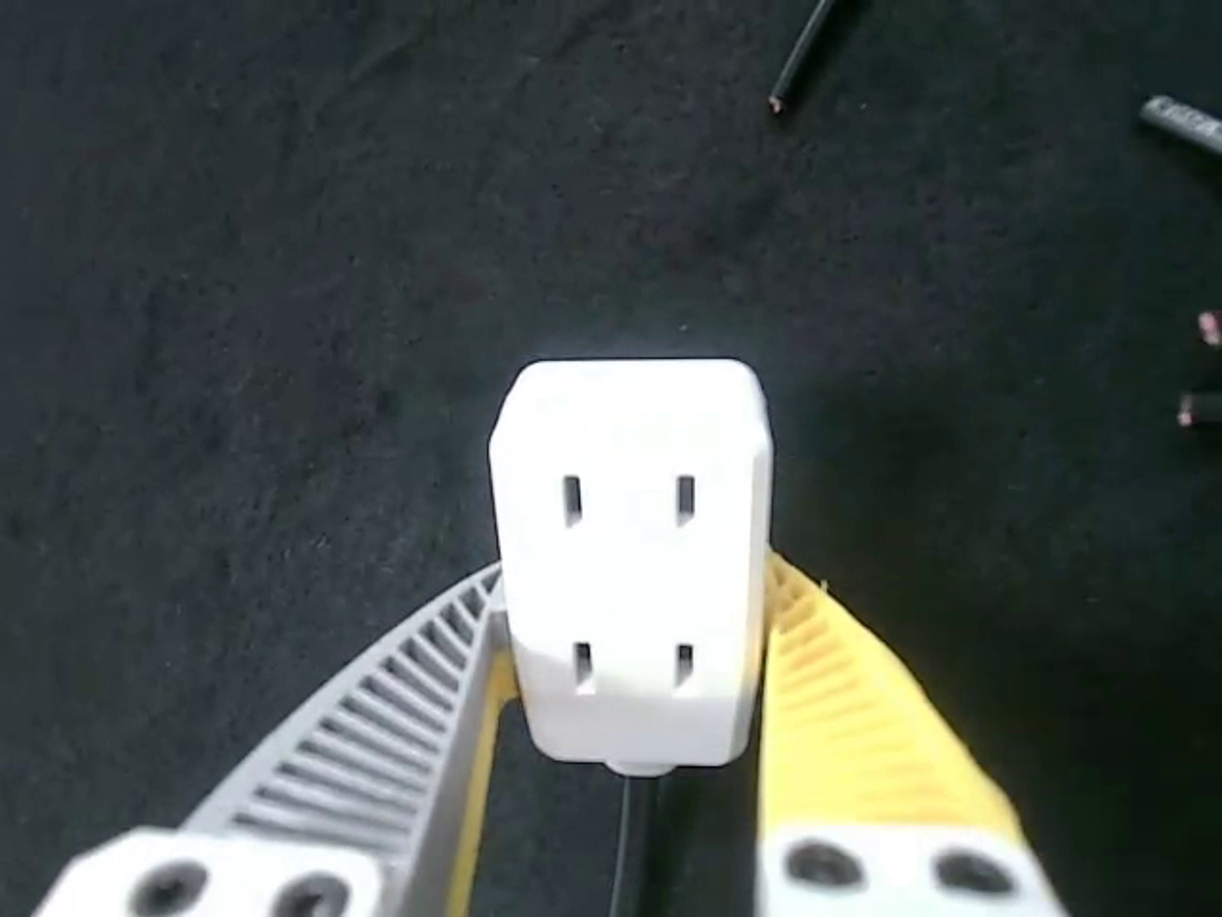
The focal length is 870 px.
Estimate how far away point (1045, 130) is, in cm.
11.9
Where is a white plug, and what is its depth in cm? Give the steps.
Location: (634, 463)
Endpoints: (502, 569), (763, 566)
Apparent size = √((763 − 502)² + (569 − 566)²) = 261 px
True size ≈ 3.0 cm
Depth = focal length × true size / apparent size = 870 × 3.0 / 261 = 10.0 cm
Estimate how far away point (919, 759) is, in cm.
8.5
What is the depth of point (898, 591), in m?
0.12
